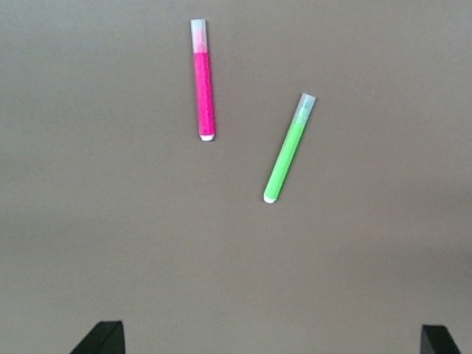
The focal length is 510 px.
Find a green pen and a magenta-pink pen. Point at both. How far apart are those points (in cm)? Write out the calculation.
Green pen: pixel (306, 103), depth ~ 56.5 cm
Magenta-pink pen: pixel (196, 25), depth ~ 54.8 cm
Gap in the image plane ~ 14.5 cm
Depth gap = 56.5 - 54.8 = 1.7 cm
Straight-line distance = sqrt(gap in the image plane**2 + depth gap**2) = sqrt(14.5**2 + 1.7**2) = 14.6 cm
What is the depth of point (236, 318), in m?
0.614
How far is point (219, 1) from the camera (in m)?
0.549
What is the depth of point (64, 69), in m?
0.557
